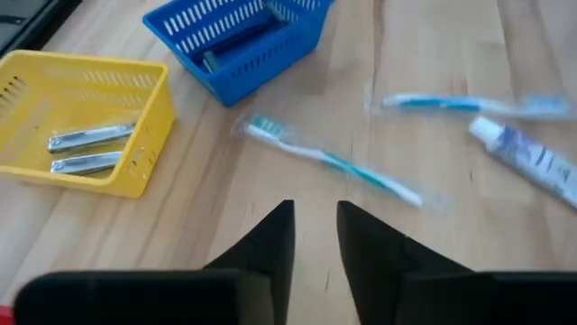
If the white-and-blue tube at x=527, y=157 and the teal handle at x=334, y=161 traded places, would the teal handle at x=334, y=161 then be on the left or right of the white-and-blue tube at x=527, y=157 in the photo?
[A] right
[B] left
A
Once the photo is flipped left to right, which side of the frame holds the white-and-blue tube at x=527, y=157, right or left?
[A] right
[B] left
B
